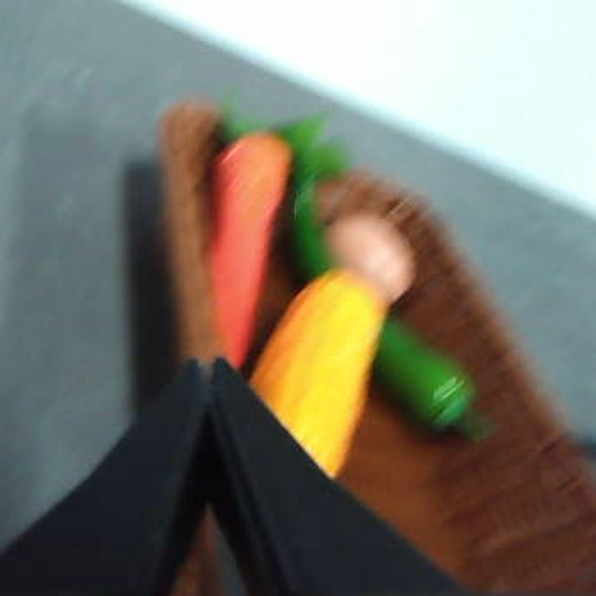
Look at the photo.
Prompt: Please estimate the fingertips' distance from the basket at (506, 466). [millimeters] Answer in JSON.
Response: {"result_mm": 290}

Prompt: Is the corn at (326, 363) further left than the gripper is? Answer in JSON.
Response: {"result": false}

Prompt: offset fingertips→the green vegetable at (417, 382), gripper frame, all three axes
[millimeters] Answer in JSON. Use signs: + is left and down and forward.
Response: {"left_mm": -101, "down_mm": 150, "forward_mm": 220}

